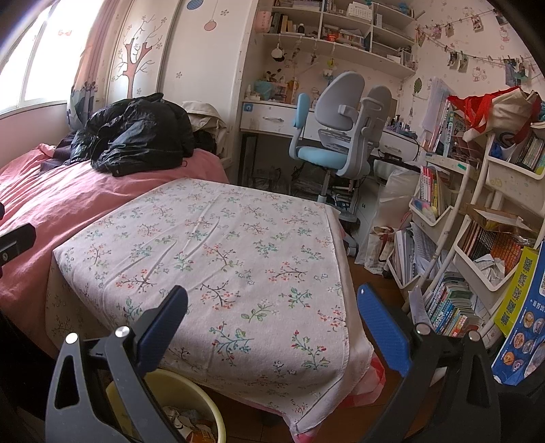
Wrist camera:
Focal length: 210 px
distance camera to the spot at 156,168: 59 centimetres
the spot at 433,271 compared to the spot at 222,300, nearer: the spot at 222,300
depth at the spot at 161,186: 54 centimetres
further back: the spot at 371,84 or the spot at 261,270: the spot at 371,84
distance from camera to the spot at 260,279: 29 centimetres
